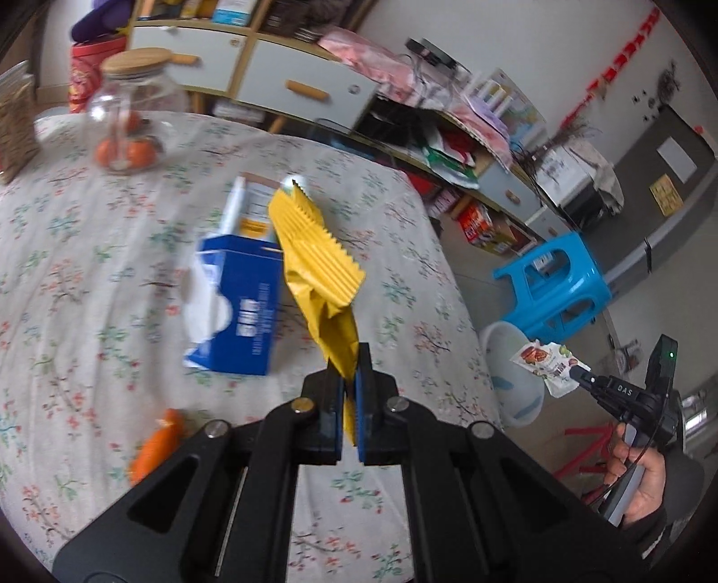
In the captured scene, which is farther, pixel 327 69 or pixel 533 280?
pixel 533 280

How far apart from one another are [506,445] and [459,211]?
127.3cm

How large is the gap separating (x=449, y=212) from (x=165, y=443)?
4.293 feet

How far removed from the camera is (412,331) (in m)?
0.30

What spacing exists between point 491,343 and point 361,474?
0.39m

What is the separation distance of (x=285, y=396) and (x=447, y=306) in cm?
23.8

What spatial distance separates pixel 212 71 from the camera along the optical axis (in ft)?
1.70

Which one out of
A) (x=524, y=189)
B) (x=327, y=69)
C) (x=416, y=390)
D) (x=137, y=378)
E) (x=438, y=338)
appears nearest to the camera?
(x=137, y=378)

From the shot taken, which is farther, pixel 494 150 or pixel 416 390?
pixel 494 150

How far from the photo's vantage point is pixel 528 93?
836 millimetres

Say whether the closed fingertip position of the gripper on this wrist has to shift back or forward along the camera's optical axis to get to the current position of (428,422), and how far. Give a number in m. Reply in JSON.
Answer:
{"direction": "back", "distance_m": 0.067}

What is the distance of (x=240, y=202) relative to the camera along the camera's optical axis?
23.2 centimetres

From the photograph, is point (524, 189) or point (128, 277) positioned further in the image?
point (524, 189)

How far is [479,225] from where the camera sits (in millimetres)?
1127

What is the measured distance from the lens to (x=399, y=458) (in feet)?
0.20

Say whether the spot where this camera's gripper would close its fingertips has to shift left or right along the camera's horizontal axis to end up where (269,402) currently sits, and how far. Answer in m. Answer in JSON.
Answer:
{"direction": "left", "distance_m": 0.060}

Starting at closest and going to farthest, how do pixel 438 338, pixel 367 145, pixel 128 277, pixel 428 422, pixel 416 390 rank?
pixel 428 422 → pixel 128 277 → pixel 416 390 → pixel 438 338 → pixel 367 145

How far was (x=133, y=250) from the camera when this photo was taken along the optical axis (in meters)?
0.19

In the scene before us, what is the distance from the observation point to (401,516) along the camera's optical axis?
173mm

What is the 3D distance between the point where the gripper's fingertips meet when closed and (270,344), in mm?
88

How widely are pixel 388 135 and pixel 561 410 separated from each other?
140.9cm

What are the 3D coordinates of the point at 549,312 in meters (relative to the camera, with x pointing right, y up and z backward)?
(0.764, -0.116, -0.846)

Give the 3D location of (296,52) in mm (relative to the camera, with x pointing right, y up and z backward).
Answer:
(-134, 594, -522)

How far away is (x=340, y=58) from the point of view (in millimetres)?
563

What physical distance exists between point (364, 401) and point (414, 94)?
858 millimetres

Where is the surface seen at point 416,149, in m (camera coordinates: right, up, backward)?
(0.248, 0.484, -0.904)

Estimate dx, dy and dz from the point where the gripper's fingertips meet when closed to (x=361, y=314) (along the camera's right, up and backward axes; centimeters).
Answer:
(1.3, 0.2, -14.6)
